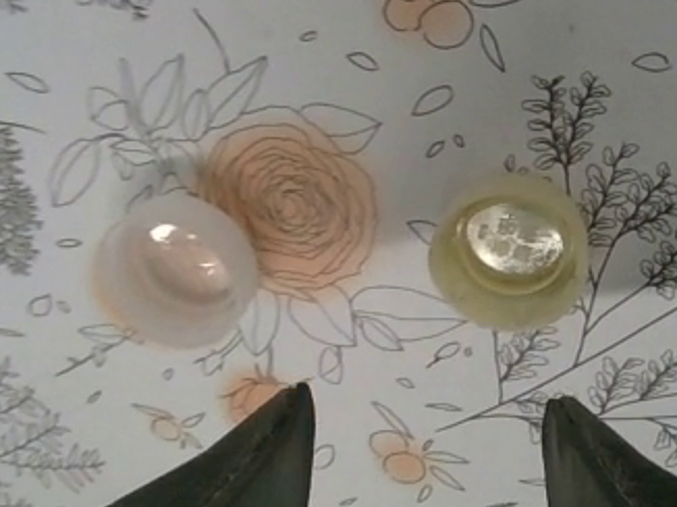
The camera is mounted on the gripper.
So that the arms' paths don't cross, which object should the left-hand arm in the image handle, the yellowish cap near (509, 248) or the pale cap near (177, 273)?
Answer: the pale cap
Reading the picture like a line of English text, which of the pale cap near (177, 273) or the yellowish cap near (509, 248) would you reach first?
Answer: the pale cap
